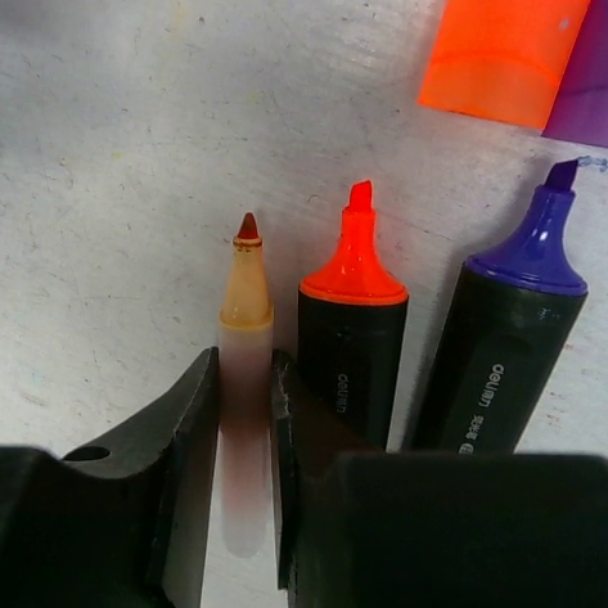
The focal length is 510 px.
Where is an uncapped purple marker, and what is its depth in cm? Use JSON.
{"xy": [512, 338], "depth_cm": 11.4}
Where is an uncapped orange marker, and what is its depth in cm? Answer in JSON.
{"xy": [351, 338], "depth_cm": 12.5}
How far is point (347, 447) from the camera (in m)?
0.081
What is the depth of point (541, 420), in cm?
13.7
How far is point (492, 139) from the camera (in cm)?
11.5
